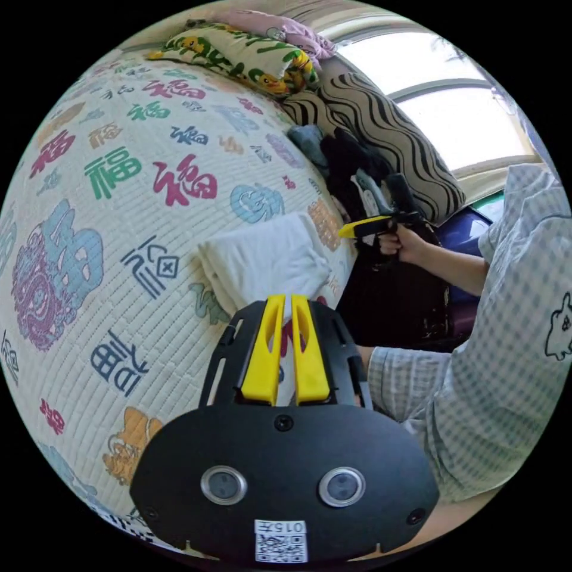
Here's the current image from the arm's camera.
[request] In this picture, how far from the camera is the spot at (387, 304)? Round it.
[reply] approx. 76 cm
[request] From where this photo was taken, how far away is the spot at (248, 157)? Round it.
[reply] approx. 32 cm
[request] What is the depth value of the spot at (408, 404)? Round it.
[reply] approx. 29 cm
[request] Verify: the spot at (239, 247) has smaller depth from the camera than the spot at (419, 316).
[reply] yep
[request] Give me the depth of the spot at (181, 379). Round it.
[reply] approx. 17 cm
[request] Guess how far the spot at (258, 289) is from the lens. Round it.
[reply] approx. 23 cm
